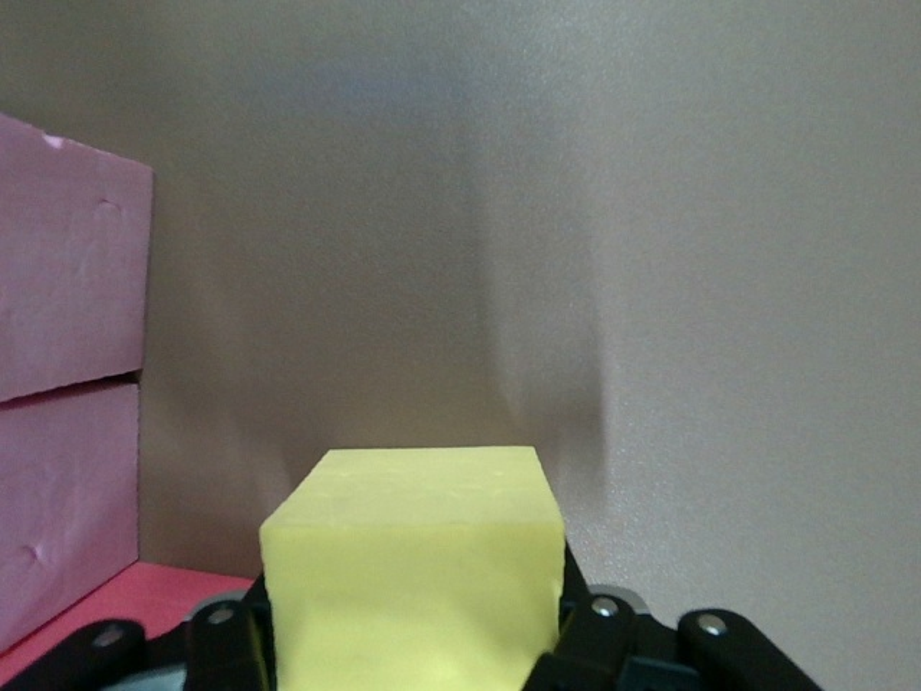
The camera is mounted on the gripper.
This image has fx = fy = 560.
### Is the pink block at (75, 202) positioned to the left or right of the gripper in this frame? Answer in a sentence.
For alignment with the pink block at (75, 202), the direction of travel is left.

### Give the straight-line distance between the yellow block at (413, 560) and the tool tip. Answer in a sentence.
The gap between the jaw tips and the yellow block at (413, 560) is about 5.2 centimeters.

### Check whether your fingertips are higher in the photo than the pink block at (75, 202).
No.

